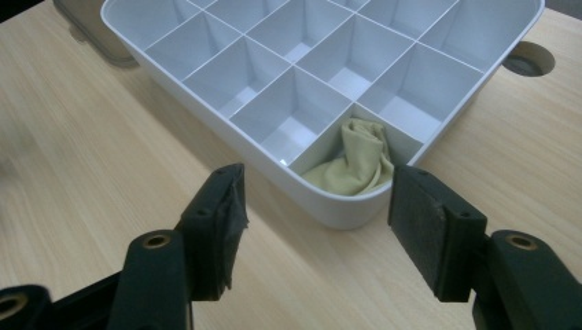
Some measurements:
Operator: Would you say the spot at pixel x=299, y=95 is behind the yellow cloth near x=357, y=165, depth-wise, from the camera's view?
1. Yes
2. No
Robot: 1
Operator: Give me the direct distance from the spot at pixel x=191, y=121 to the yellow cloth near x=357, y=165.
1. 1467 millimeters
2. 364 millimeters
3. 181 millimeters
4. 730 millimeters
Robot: 3
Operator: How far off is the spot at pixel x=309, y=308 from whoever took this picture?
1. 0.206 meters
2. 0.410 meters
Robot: 1
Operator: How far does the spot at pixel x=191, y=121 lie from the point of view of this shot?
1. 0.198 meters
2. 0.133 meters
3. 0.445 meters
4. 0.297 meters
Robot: 4
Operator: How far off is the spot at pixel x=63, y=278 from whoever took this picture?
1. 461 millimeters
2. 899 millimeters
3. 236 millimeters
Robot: 3
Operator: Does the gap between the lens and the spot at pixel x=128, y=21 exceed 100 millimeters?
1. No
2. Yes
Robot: 2
